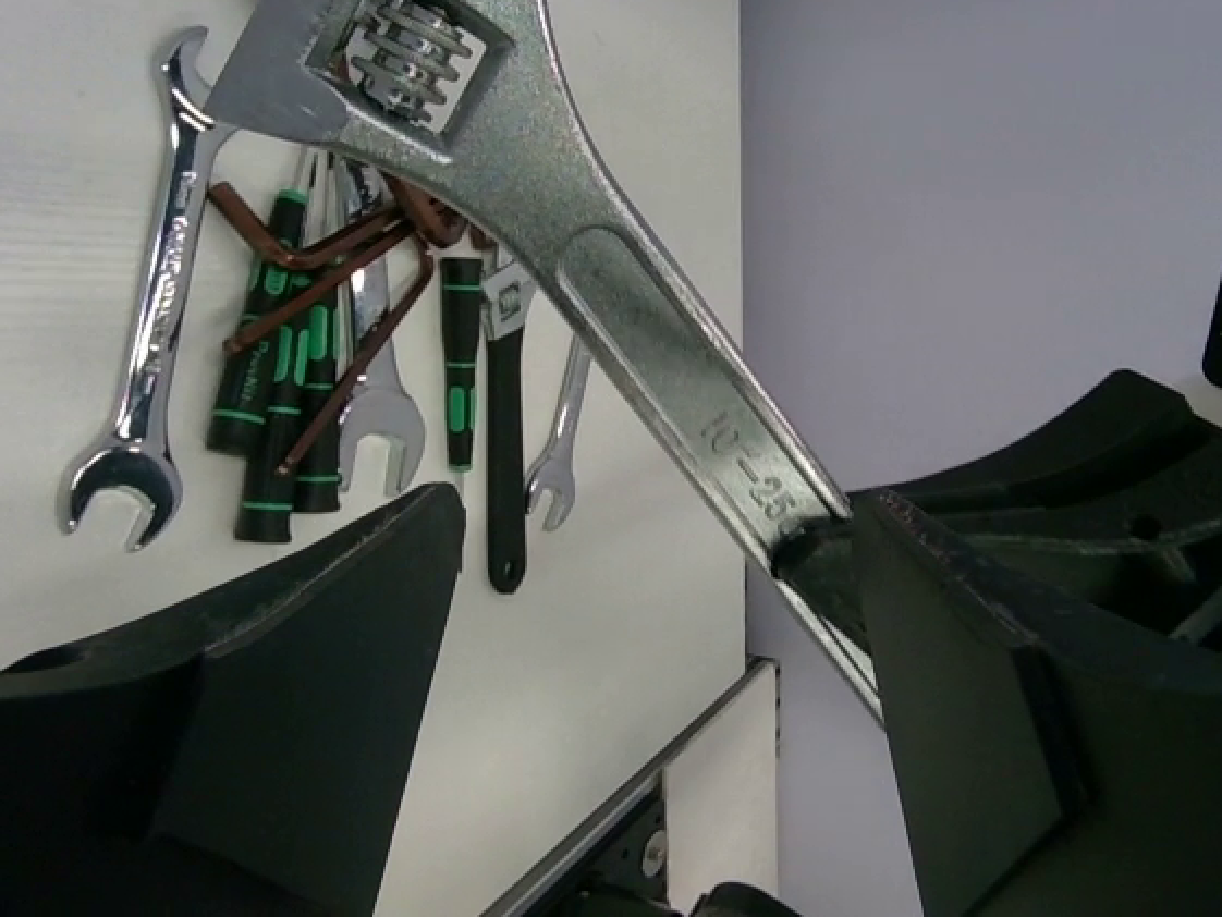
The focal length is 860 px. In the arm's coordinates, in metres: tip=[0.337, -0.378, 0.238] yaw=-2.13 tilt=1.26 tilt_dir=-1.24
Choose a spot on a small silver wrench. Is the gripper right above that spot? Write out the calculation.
Small silver wrench: at (380, 410)
Spot straight below the gripper: (33, 446)
Error right in the image: about 0.123 m
Error up in the image: about 0.005 m
Image right, in the arm's axes = (cos(yaw), sin(yaw)) = (cos(-2.13), sin(-2.13)) = (-0.531, -0.848)
Image up, in the arm's axes = (-sin(yaw), cos(yaw)) = (0.848, -0.531)
Move = error right * image right + error up * image up = 0.123 * (-0.531, -0.848) + 0.005 * (0.848, -0.531) = (-0.061, -0.107) m
Target = tip + move = (0.337, -0.378) + (-0.061, -0.107) = (0.276, -0.485) m
Distance to move = sqrt((-0.061)^2 + (-0.107)^2) = 0.123 m
Lined up (within 0.02 m)? 0.123 >= 0.02, so no
